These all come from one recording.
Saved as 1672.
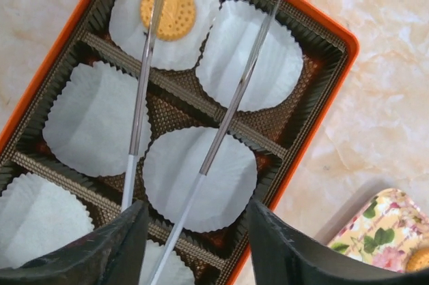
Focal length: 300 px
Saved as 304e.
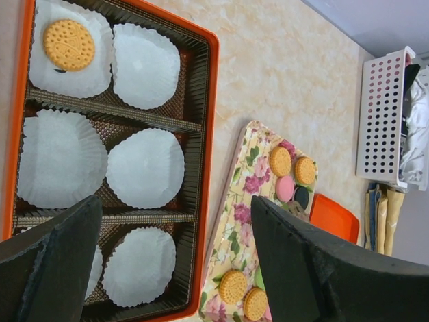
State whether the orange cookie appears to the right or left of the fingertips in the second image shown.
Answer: Left.
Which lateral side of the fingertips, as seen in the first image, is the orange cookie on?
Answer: Right.
